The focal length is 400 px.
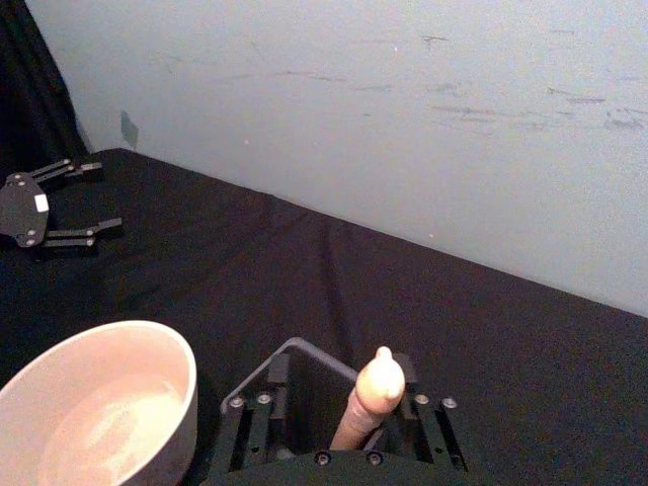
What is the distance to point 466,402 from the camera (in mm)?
300

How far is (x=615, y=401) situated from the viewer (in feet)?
0.95

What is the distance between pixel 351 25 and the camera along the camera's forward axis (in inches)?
15.25

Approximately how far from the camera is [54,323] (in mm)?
411

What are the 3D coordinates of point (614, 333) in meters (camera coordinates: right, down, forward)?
(0.251, 0.078, 0.339)

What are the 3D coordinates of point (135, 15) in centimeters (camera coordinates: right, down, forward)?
(-27.3, -33.4, 57.9)

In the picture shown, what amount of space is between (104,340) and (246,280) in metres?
0.16

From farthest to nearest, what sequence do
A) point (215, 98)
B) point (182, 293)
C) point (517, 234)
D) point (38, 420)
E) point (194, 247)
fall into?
point (215, 98) > point (194, 247) > point (182, 293) > point (517, 234) > point (38, 420)

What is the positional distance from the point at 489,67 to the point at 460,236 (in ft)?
0.57

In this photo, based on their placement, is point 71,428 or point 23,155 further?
point 23,155

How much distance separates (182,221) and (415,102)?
34.7cm

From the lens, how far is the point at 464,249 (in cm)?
44.1

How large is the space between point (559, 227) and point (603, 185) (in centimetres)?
5.3

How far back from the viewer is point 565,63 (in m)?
0.30

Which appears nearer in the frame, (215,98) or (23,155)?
(215,98)

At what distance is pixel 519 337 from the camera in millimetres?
345

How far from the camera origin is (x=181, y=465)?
251 mm

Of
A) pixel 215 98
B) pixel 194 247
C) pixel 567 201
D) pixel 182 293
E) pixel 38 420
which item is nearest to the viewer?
pixel 38 420

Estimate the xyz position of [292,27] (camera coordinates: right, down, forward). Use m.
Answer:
(-0.032, -0.234, 0.430)

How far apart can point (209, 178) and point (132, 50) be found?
0.764 ft

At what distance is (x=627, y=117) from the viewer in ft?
0.96

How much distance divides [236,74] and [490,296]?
1.339 feet

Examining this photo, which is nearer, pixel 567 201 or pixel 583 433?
pixel 583 433
